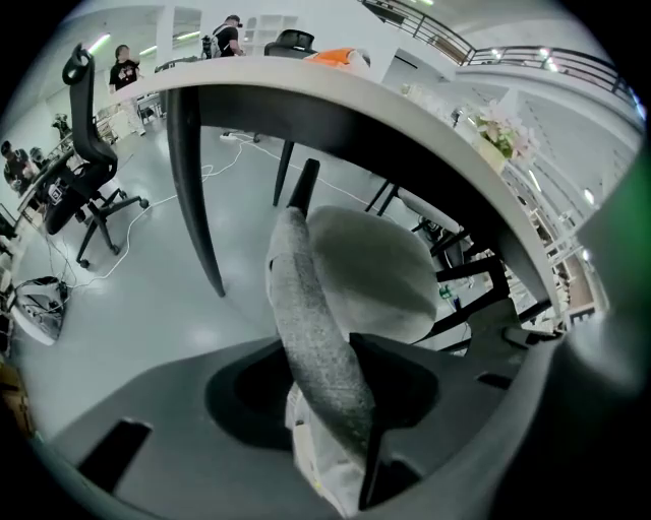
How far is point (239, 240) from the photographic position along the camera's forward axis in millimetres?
774

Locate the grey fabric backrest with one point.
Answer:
(316, 350)

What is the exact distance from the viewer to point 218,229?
0.77 meters

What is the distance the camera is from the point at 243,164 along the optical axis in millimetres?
1091

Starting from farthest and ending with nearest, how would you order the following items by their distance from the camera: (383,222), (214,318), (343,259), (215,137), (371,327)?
1. (215,137)
2. (214,318)
3. (383,222)
4. (343,259)
5. (371,327)

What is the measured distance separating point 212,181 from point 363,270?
1.25 meters

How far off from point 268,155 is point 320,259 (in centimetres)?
143.4

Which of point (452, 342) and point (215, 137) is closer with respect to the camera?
point (452, 342)

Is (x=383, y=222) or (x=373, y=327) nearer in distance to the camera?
(x=373, y=327)

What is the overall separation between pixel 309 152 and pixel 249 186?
880mm

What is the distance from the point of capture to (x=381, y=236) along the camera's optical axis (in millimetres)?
406

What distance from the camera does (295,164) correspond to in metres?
1.28

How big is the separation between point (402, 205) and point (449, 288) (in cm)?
99.0

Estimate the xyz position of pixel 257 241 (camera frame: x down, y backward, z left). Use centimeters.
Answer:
(-10.2, -80.2, 36.6)

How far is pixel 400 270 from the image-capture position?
14.62 inches

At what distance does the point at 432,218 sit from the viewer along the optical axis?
2.114 ft

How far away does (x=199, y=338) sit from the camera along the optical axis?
502mm

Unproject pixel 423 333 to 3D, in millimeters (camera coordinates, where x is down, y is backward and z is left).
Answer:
(179, -311, -239)
